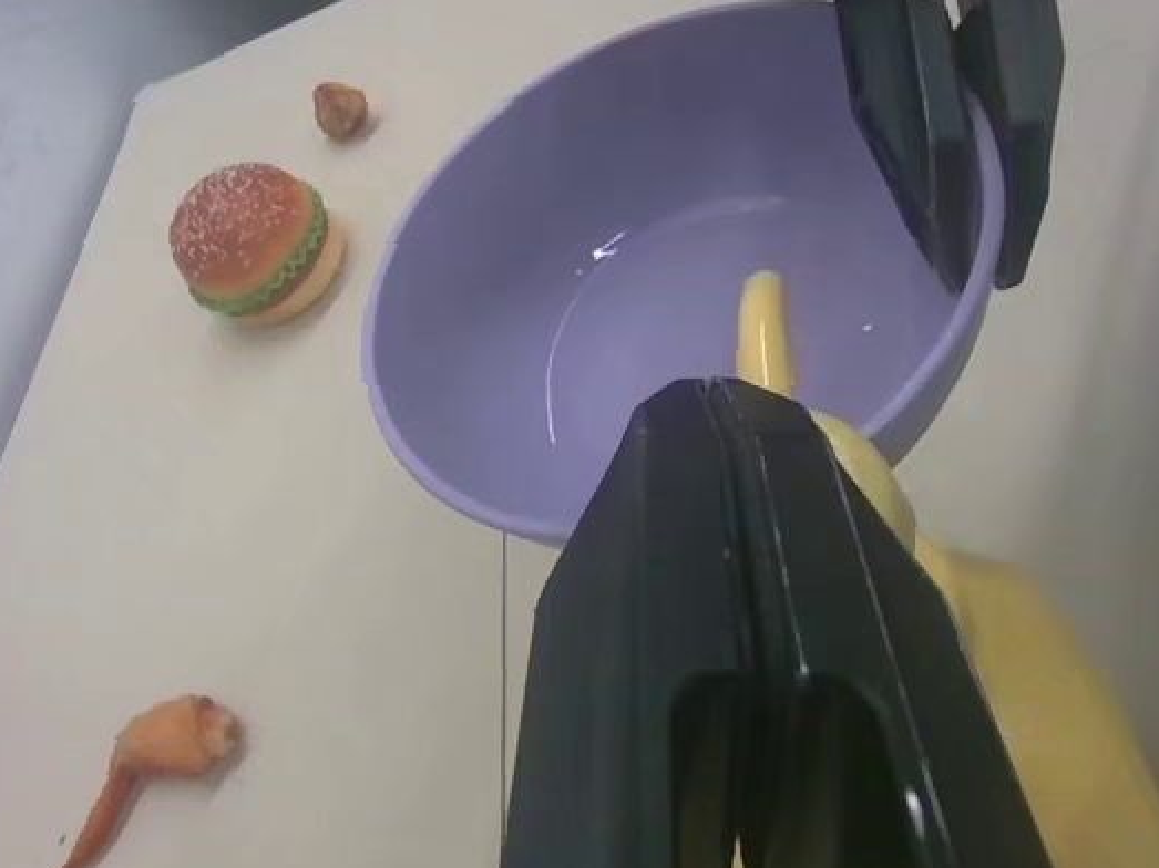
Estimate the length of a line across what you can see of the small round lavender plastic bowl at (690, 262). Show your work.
Real size ≈ 12.8 cm
Edges: (363, 342), (1003, 186)
Size in the image = √((1003 − 363)² + (342 − 186)²) = 659 px
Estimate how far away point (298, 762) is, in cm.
32.6
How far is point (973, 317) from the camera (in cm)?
13.1
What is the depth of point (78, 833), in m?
0.34
